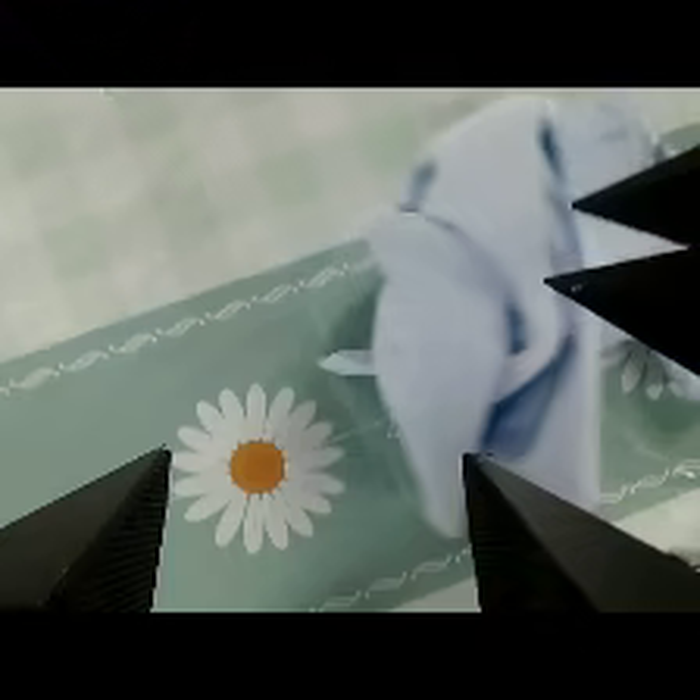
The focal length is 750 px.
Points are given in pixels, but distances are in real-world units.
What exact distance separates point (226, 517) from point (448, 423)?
0.167 metres

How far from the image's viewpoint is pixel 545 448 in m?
0.537

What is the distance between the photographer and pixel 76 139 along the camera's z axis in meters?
0.520

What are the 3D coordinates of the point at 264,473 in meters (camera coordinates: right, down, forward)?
(-0.043, 0.076, 0.515)

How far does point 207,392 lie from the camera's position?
20.26 inches

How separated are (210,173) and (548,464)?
12.48 inches

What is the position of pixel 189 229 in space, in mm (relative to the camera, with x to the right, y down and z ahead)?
(-95, -92, 523)

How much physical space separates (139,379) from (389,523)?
200mm

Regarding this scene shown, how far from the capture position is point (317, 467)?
1.708 feet

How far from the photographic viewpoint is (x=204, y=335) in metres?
0.517

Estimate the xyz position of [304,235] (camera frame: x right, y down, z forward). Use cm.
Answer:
(-1.5, -8.9, 53.1)

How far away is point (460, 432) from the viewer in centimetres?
53.3

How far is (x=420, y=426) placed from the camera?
0.528 m

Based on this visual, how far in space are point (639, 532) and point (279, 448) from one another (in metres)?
0.269

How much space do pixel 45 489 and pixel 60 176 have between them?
214 mm

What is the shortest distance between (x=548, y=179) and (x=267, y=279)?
22.1 centimetres

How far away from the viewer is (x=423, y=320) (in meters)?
0.534

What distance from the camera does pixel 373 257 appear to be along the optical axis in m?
0.534
